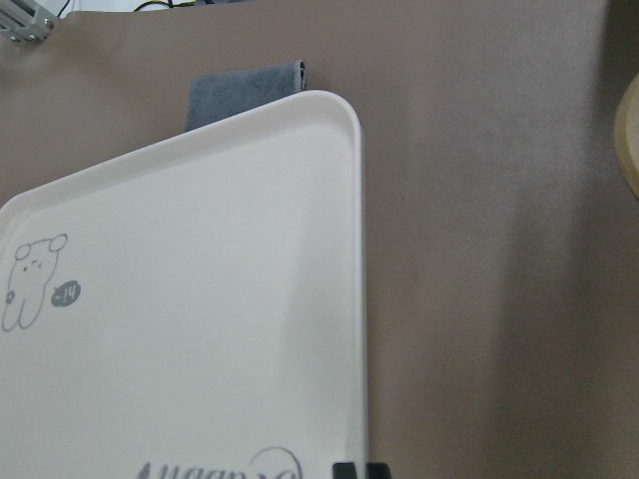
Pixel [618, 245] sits 30.0 cm from the camera.
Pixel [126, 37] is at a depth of 51.8 cm.
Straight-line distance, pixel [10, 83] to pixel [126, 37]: 18.3 cm.
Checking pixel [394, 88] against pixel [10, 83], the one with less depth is pixel [394, 88].
